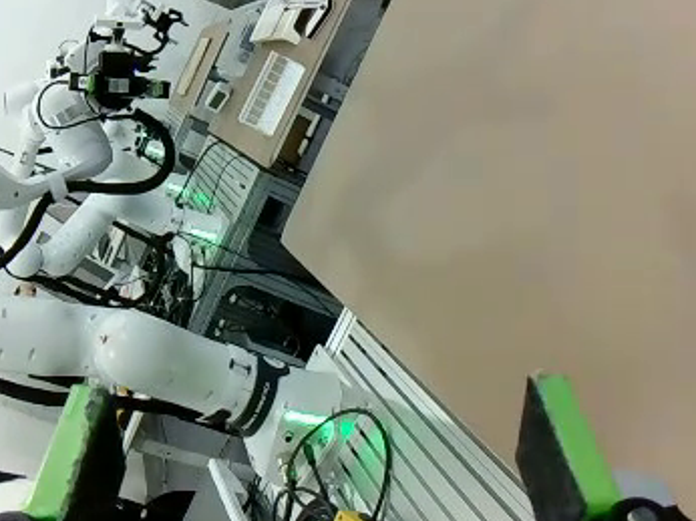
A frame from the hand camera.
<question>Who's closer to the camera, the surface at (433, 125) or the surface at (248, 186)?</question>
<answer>In this photo, of the surface at (433, 125) and the surface at (248, 186), the one closer to the camera is the surface at (433, 125).</answer>
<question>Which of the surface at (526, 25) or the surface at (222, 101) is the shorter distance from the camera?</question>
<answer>Looking at the surface at (526, 25) and the surface at (222, 101), the camera sits closer to the surface at (526, 25).</answer>
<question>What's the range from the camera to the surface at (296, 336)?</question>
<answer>The camera sees the surface at (296, 336) at a depth of 2.59m.</answer>
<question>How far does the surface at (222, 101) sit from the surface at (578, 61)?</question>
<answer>Straight-line distance, the surface at (578, 61) to the surface at (222, 101): 2.18m.</answer>
